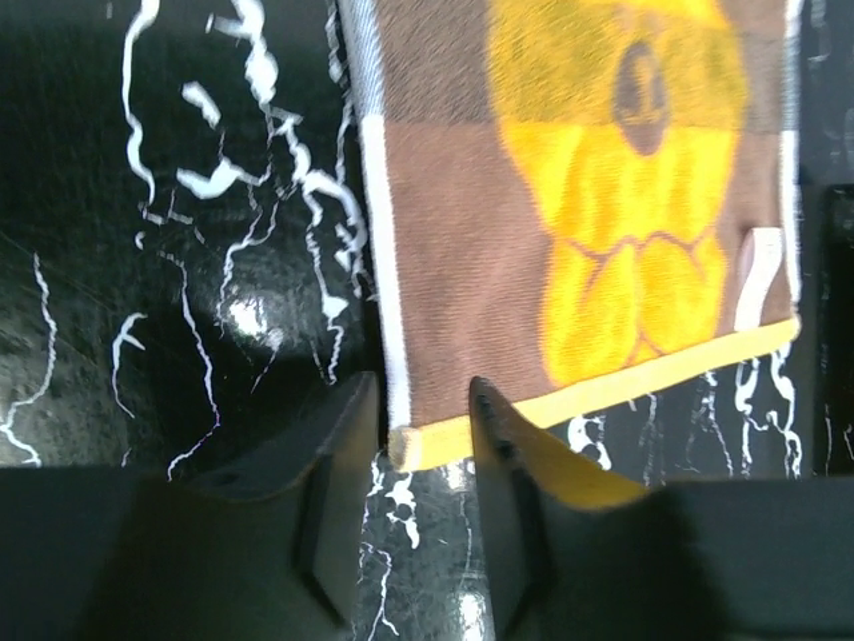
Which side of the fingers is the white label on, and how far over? Right: 0.170 m.
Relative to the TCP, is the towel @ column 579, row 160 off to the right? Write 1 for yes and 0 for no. 1
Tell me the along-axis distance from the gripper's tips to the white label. 0.118 m.
